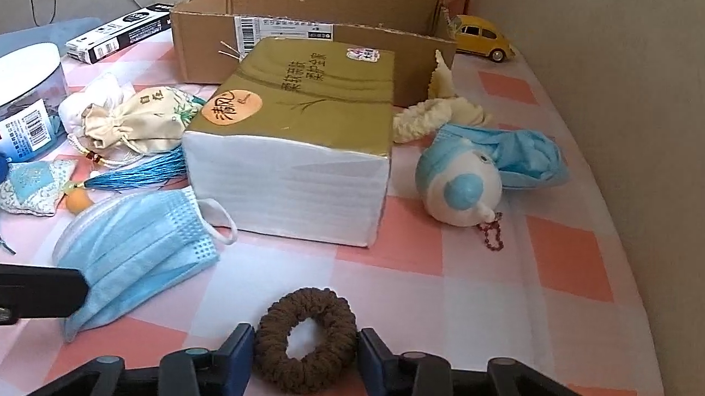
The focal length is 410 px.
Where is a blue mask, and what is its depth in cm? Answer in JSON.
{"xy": [137, 245], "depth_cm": 16.3}
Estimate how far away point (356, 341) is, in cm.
14.6
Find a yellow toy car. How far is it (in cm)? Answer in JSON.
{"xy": [477, 36], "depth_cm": 39.4}
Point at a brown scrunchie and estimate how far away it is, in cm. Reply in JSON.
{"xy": [307, 376], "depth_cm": 14.4}
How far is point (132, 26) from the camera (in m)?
0.414
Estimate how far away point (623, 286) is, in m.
0.191
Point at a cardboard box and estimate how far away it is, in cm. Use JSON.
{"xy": [213, 23], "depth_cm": 27.7}
